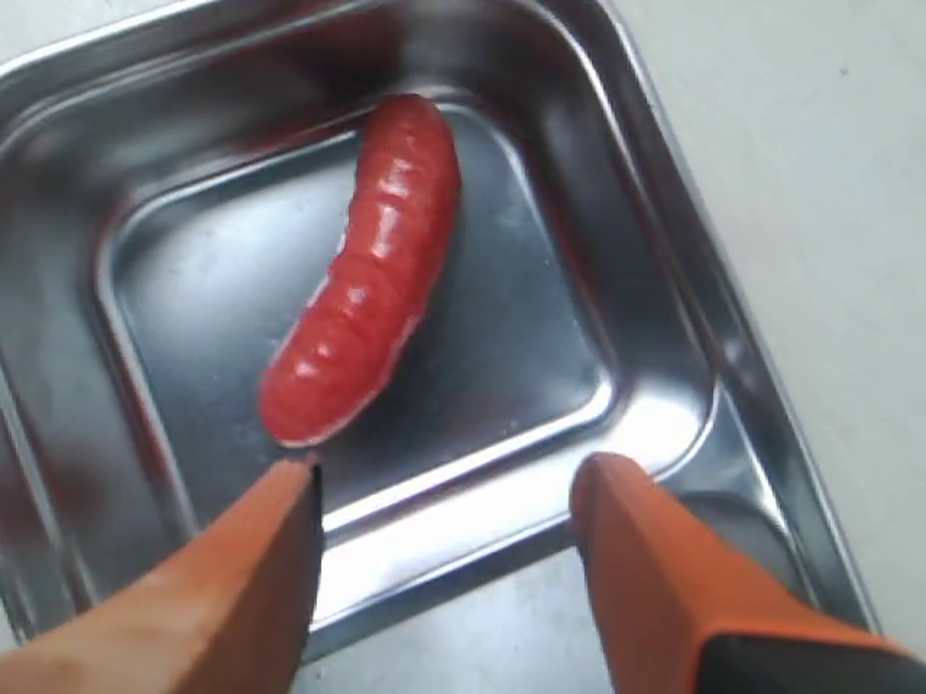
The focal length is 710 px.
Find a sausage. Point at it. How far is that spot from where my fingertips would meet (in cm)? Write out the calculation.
Where the fingertips would meet: at (457, 505), depth ≈ 12.0 cm
Sausage: at (369, 276), depth ≈ 16.7 cm
Ahead = object depth - fingertip depth = 16.7 - 12.0 = 4.7 cm
Right of the fingertips ≈ -2.1 cm
Down from the fingertips ≈ -4.1 cm
Straight-line distance = √(ahead² + right² + down²) = √(4.7² + (-2.1)² + (-4.1)²) = 6.6 cm
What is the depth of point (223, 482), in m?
0.188
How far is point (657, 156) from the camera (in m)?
0.149
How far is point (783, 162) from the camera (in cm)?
21.0
